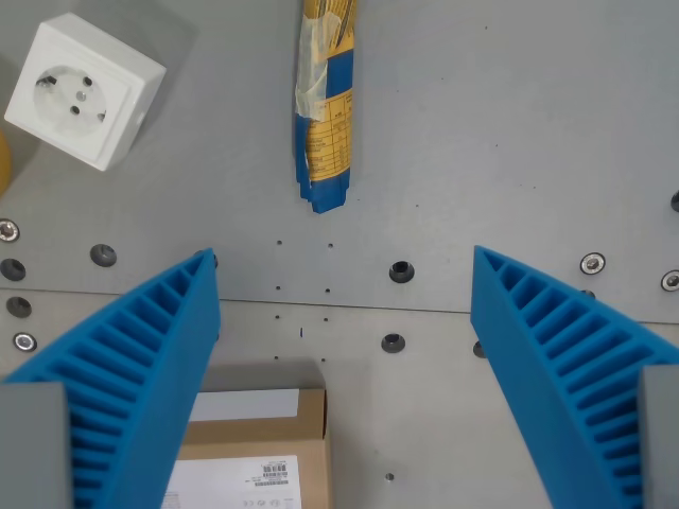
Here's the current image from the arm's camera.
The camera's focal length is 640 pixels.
Q: When you look at this picture and think about how far things are from the camera, which would you say is nearer, the white socket block at (85, 90) or the cardboard box at (260, 445)?
[1] the white socket block
[2] the cardboard box
A: 1
Q: When you look at this picture and think about how far things are from the camera, which would you say is nearer, the spot at pixel (201, 239) or the blue bag at (324, 106)?
[1] the blue bag at (324, 106)
[2] the spot at pixel (201, 239)
A: 1
Q: When you look at this picture and think about how far things are from the camera, which would you say is nearer, the spot at pixel (79, 269) or the spot at pixel (68, 133)?
[1] the spot at pixel (79, 269)
[2] the spot at pixel (68, 133)
A: 2
Q: When you look at this picture and think about how far things are from the camera, which would you say is nearer, the spot at pixel (340, 47) or the spot at pixel (71, 264)?
[1] the spot at pixel (340, 47)
[2] the spot at pixel (71, 264)
A: 1
Q: When you look at this picture and think about how far things are from the camera, which would you say is nearer, the grey table at (509, 138) or the spot at pixel (340, 435)?
[1] the grey table at (509, 138)
[2] the spot at pixel (340, 435)
A: 1
Q: What's the distance to the spot at pixel (590, 109) from the camera position?
[1] 6 in
[2] 3 in
[3] 10 in
[4] 16 in
A: 4
Q: Tell me the distance between the grey table at (509, 138) and the cardboard box at (260, 445).
[1] 48 in
[2] 23 in
[3] 10 in
A: 3
